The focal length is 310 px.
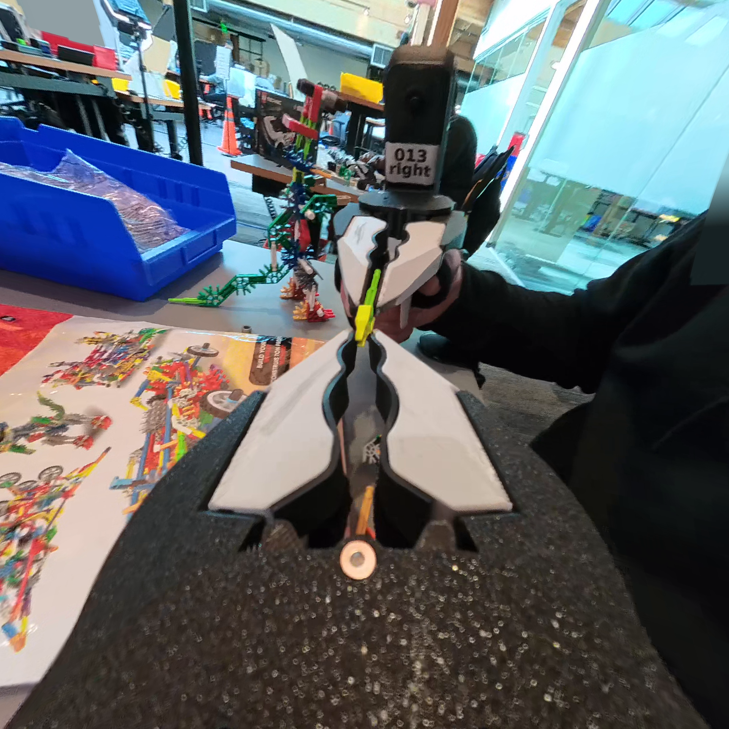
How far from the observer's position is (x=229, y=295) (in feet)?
1.220

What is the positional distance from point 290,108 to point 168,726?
69.19 inches

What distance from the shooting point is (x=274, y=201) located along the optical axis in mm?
3324

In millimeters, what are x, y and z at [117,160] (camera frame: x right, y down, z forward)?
(-333, -276, 412)

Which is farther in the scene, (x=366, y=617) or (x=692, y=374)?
(x=692, y=374)

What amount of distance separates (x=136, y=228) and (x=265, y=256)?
170 mm

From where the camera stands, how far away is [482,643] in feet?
0.139

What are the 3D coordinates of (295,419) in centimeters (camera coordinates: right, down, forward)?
(-1.9, 1.5, 8.4)

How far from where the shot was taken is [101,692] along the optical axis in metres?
0.038

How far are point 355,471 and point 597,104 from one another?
11.938 feet

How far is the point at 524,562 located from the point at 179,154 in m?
3.986

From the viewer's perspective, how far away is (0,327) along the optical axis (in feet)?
0.809

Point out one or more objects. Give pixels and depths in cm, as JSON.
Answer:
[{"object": "grey table", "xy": [252, 311], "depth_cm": 35.7}, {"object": "glossy printed bag", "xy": [98, 394], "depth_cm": 22.1}, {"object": "lime-green rod", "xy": [365, 311], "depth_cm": 14.4}, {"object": "blue bin", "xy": [118, 252], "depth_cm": 28.0}]

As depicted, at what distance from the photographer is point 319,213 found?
0.969 feet

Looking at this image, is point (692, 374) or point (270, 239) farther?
point (270, 239)

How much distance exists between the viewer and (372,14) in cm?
498.8

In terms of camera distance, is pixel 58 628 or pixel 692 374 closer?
pixel 58 628

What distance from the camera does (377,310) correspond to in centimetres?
14.7
